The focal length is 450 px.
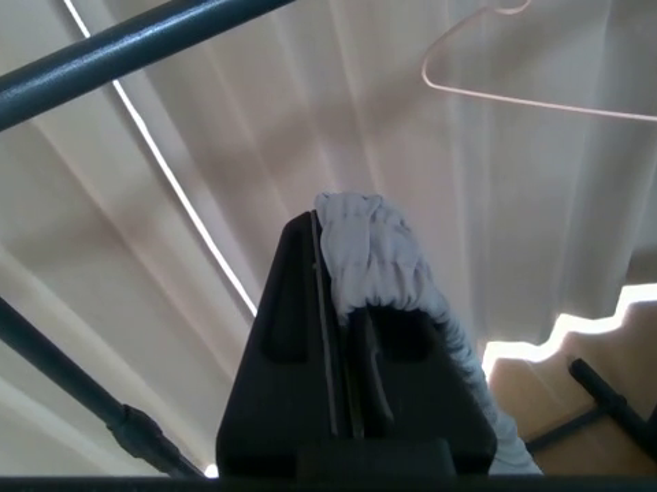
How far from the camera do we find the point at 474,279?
800 millimetres

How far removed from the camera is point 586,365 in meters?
1.05

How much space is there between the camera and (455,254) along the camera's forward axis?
2.421 ft

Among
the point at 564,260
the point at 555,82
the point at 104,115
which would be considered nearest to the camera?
the point at 104,115

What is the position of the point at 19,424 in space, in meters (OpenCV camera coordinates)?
(-0.483, 0.280, 0.650)

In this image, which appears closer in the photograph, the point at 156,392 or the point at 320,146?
the point at 320,146

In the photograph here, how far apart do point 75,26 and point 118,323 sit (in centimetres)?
38.3

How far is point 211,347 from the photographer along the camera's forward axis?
690mm

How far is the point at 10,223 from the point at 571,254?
88.7cm

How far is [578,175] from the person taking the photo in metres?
0.72

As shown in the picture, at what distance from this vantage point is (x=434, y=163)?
610mm

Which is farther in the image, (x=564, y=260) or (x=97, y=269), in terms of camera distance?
(x=564, y=260)

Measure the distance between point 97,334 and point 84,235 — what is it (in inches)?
6.34

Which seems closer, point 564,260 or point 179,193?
point 179,193

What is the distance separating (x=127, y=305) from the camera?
1.921 feet

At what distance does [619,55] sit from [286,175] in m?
0.47

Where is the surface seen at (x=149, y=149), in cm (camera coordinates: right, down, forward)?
(-18.9, -10.2, 45.3)

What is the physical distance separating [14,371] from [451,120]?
68.5 centimetres

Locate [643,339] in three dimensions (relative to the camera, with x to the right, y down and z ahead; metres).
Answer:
(0.718, 0.215, 1.067)

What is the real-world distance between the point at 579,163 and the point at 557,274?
251 mm

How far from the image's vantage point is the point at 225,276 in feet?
1.96

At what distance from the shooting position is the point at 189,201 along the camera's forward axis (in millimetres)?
508

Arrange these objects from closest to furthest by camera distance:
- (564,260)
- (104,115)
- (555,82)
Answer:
(104,115), (555,82), (564,260)
